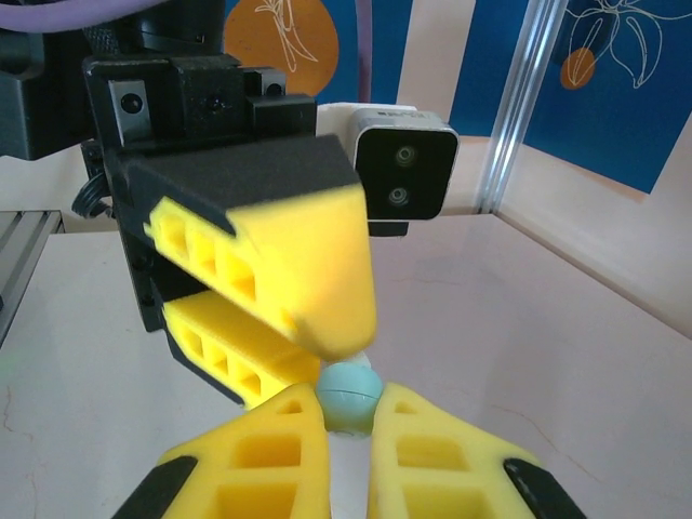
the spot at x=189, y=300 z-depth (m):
0.129
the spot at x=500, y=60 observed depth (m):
0.710
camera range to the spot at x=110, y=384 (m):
0.337
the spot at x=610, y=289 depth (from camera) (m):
0.625
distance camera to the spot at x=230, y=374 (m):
0.118
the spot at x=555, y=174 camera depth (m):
0.707
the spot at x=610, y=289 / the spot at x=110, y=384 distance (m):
0.651
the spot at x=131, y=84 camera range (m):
0.118
